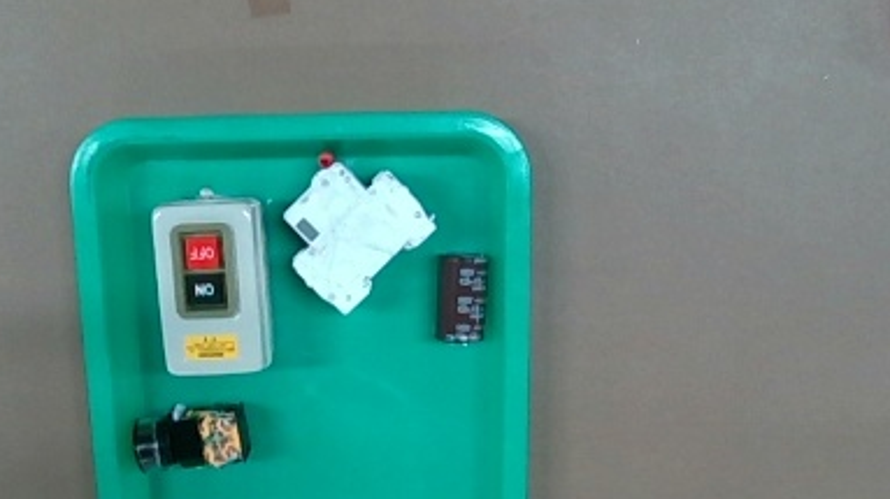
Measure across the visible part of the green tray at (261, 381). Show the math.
Real size ≈ 26.0 cm
Edges: (89, 381), (526, 381)
Size in the image = 526 - 89 = 437 px
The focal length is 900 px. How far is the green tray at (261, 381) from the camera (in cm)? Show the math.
Depth = focal length · real size / size in the image = 900 · 26.0 / 437 = 53.5 cm
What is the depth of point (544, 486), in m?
0.575
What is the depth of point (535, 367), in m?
0.558
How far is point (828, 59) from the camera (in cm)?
51.3
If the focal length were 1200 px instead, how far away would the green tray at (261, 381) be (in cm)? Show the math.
Depth = focal length · real size / size in the image = 1200 · 26.0 / 437 = 71.4 cm
